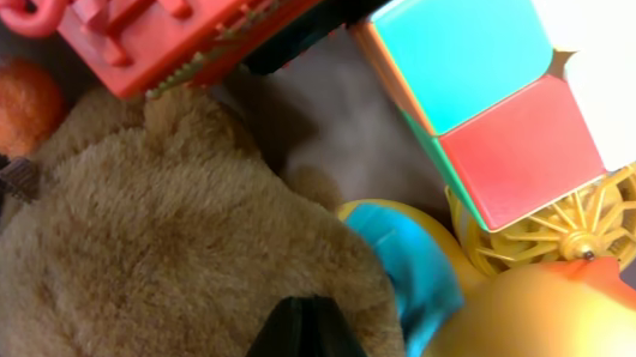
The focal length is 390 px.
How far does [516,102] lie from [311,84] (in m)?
0.063

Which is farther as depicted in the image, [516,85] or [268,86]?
[268,86]

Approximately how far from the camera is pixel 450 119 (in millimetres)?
71

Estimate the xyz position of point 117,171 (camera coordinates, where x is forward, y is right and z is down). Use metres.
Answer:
(0.081, -0.042, -0.001)

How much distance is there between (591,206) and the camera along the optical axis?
96 millimetres

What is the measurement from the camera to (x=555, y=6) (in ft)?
0.209

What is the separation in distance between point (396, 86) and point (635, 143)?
4.5 centimetres

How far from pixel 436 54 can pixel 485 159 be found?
23 mm

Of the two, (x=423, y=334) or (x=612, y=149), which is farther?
(x=423, y=334)

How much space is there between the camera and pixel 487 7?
0.210 feet

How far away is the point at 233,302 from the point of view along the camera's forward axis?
7.9cm

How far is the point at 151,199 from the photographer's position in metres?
0.080

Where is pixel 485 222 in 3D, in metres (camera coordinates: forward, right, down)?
(0.080, 0.034, 0.009)

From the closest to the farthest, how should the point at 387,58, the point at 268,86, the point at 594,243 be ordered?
the point at 387,58 → the point at 594,243 → the point at 268,86

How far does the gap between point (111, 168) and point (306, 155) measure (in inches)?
2.37

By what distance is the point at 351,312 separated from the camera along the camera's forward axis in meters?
0.085

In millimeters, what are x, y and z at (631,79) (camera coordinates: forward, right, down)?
(68, 55, -17)

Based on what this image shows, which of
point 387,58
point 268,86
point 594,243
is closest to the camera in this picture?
point 387,58

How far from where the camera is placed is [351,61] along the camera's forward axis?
0.115 m

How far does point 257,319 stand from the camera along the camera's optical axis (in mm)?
79

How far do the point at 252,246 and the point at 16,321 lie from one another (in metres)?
0.051

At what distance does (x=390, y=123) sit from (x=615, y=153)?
0.198 ft
